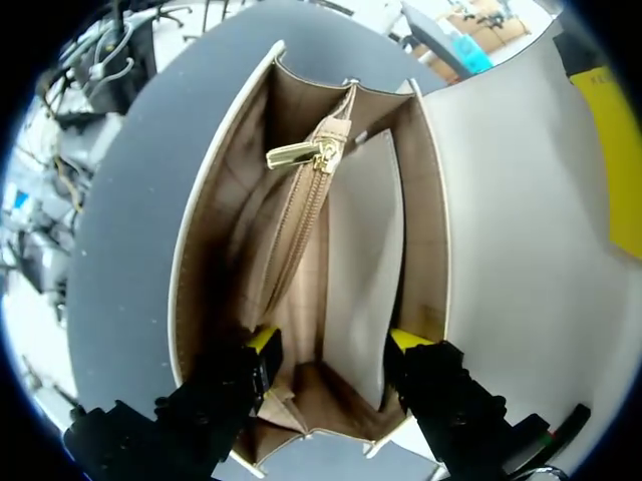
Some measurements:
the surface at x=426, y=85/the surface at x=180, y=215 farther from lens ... the surface at x=426, y=85
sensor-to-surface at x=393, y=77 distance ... 11in
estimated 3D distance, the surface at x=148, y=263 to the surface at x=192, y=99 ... 7in
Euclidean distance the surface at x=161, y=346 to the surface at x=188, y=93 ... 10in
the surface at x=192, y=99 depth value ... 6in
